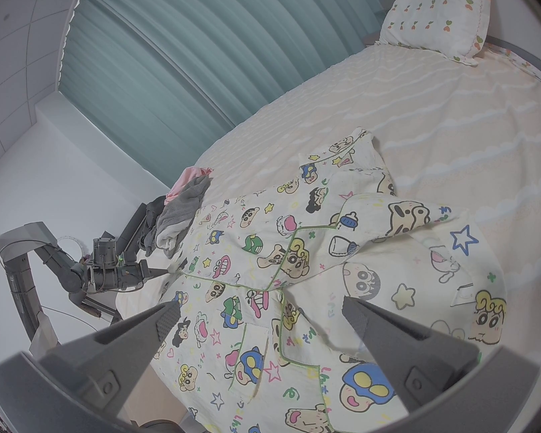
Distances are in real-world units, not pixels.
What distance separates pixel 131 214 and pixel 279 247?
2753 millimetres

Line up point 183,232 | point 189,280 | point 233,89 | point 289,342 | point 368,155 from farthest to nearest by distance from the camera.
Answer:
point 233,89, point 183,232, point 189,280, point 368,155, point 289,342

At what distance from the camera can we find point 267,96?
4.257 feet

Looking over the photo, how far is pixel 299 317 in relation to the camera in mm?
175

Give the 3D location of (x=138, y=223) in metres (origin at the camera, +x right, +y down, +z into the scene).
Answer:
(-1.877, 0.098, 2.048)

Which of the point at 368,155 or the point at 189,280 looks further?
the point at 189,280

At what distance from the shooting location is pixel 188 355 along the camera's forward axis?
222mm

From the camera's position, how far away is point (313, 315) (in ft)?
0.565

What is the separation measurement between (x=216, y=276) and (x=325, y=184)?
248 mm

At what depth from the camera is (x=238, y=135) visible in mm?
997

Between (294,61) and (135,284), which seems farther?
(294,61)

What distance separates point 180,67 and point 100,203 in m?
2.022

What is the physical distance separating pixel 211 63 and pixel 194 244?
5.001 ft

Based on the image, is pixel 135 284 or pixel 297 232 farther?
pixel 135 284

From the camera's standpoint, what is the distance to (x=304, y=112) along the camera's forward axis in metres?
0.556

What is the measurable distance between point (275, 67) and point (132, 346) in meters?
1.609

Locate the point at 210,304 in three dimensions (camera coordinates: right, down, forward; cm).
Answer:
(-10.2, 15.3, 26.9)

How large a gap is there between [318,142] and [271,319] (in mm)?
355

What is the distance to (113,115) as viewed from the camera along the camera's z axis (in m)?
1.467

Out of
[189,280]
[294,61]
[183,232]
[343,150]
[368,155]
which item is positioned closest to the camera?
[368,155]

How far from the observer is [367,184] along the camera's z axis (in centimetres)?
20.2

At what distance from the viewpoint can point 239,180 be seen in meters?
0.517

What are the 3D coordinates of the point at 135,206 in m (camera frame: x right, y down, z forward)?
(-2.006, -0.144, 2.128)
